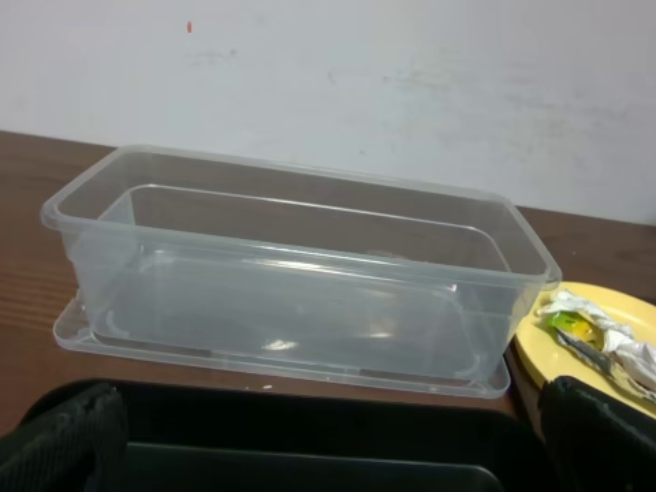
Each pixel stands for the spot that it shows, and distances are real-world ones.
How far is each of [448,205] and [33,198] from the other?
1.399 feet

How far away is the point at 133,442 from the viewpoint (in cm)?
25.0

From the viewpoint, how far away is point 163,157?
1.189ft

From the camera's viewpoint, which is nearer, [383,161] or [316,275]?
[316,275]

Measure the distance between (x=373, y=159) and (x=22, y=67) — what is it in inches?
18.20

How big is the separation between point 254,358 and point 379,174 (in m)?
0.361

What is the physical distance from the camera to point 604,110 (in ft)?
1.777

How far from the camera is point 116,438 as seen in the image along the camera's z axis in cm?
9.5

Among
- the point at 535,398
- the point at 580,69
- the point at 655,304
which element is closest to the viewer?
the point at 535,398

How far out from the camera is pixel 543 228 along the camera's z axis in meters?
0.563

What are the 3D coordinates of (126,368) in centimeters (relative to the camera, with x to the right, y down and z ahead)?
(-13.5, 8.2, 29.7)

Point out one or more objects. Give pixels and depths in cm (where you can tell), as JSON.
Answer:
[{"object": "plate", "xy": [574, 369]}, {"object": "clear tub", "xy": [298, 274]}, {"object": "wrapper", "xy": [619, 357], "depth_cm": 33.6}]

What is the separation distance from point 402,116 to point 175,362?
1.329ft

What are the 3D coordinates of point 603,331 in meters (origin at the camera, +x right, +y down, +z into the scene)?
(0.219, 0.068, 0.349)

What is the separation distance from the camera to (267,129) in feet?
1.898

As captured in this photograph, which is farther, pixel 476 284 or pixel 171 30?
pixel 171 30

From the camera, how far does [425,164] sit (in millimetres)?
591

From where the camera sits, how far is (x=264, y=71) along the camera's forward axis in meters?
0.543
